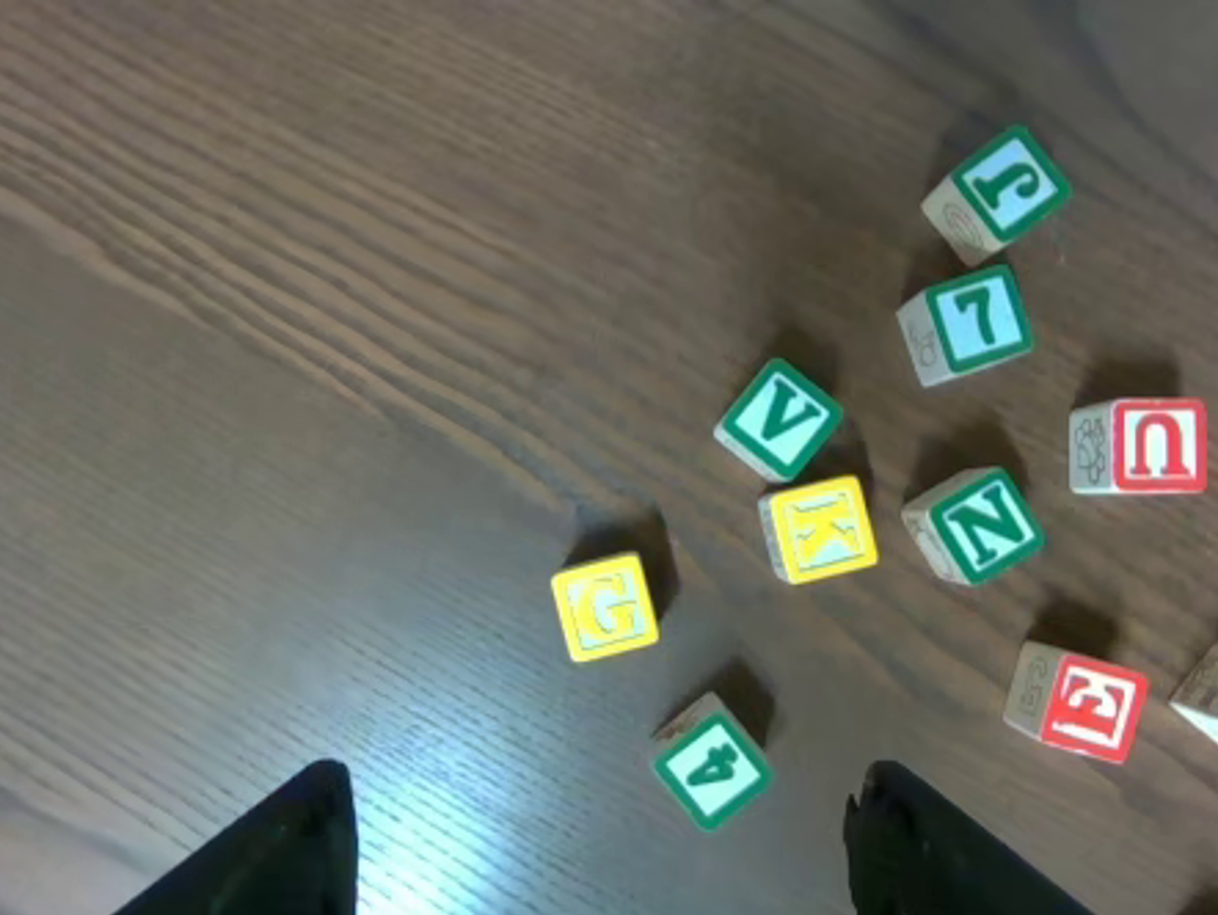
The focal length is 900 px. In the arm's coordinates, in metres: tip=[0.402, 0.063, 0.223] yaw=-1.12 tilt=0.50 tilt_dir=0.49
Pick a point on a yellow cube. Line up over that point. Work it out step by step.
Yellow cube: pixel (599, 588)
Going straight down, the gripper lands at: (602, 625)
Offset right in the picture ≈ -0.002 m
Offset up in the picture ≈ 0.013 m
Picture right, in the arm's axes = (cos(yaw), sin(yaw)) = (cos(-1.12), sin(-1.12)) = (0.436, -0.900)
Picture up, in the arm's axes = (-sin(yaw), cos(yaw)) = (0.900, 0.436)
Move = offset right · picture right + offset up · picture up = -0.002 · (0.436, -0.900) + 0.013 · (0.900, 0.436) = (0.011, 0.007) m
Target = tip + move = (0.402, 0.063) + (0.011, 0.007) = (0.413, 0.070) m
Length of the move = √(0.011² + 0.007²) = 0.013 m
Lined up already (within 0.02 m)? 0.013 < 0.02, so yes
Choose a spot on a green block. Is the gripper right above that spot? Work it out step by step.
Green block: pixel (783, 417)
Going straight down, the gripper lands at: (602, 625)
Offset right in the picture ≈ 0.059 m
Offset up in the picture ≈ 0.069 m
Picture right, in the arm's axes = (cos(yaw), sin(yaw)) = (cos(-1.12), sin(-1.12)) = (0.436, -0.900)
Picture up, in the arm's axes = (-sin(yaw), cos(yaw)) = (0.900, 0.436)
Move = offset right · picture right + offset up · picture up = 0.059 · (0.436, -0.900) + 0.069 · (0.900, 0.436) = (0.088, -0.023) m
Target = tip + move = (0.402, 0.063) + (0.088, -0.023) = (0.490, 0.040) m
Length of the move = √(0.088² + (-0.023)²) = 0.091 m
Lined up (within 0.02 m)? 0.091 ≥ 0.02, so no
